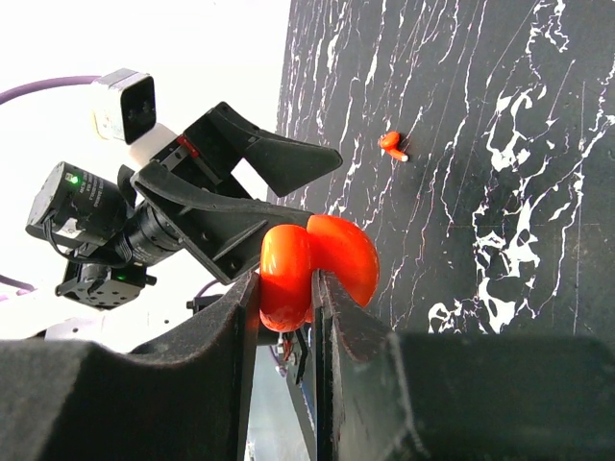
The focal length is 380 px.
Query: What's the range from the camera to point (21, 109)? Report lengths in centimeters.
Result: ~63.7 cm
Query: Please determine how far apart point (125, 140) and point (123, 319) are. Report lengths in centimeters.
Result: ~34.7 cm
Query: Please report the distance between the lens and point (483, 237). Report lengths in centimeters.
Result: ~21.5 cm
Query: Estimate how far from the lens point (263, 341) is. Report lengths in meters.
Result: ~0.582 m
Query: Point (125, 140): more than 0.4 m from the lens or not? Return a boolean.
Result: False
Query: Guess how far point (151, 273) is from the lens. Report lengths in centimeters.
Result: ~85.6 cm
